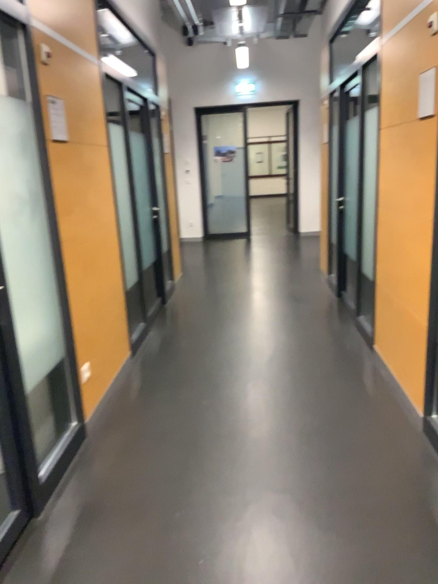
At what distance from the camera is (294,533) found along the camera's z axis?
189 centimetres

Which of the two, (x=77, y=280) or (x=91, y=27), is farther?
(x=91, y=27)

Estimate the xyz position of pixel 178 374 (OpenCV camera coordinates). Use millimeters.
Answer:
(-280, 618, 3404)

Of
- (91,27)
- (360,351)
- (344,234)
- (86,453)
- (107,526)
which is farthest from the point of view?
(344,234)

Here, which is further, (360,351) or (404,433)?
(360,351)

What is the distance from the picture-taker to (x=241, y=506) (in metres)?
2.05

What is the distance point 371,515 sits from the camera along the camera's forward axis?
196 cm

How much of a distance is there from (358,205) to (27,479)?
9.91 ft

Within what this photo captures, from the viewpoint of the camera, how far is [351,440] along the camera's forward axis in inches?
98.0

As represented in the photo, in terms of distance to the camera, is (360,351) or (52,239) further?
(360,351)

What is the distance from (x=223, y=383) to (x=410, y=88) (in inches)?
80.0

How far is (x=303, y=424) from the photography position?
2666 millimetres

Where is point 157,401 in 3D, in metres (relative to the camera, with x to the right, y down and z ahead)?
(-0.38, 0.72, 3.02)

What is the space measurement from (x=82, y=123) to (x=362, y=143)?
2051 mm

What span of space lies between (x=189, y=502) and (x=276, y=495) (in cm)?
37

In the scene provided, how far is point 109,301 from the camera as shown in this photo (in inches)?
132

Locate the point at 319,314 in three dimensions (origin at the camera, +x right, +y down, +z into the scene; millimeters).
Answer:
(930, 268, 4477)

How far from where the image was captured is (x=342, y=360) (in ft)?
11.4

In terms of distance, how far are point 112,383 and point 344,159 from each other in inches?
104

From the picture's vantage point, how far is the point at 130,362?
3.58 m

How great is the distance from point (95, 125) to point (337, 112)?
8.11ft

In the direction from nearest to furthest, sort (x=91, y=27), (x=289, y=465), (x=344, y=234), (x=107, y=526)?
(x=107, y=526)
(x=289, y=465)
(x=91, y=27)
(x=344, y=234)

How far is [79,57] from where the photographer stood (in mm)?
2787
